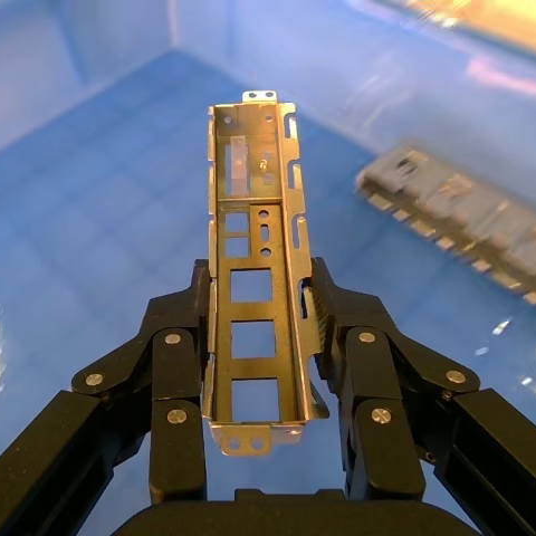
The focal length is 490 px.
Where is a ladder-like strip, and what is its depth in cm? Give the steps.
Location: (499, 239)
Edges: (490, 275), (528, 206)
Size in pixels = sqrt((528 - 490)^2 + (275 - 206)^2) = 79 px
Real size ≈ 3.5 cm
Depth = focal length * real size / size in pixels = 490 * 3.5 / 79 = 21.7 cm
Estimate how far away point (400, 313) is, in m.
0.200
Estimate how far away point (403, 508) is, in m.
0.071
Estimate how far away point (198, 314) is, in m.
0.133
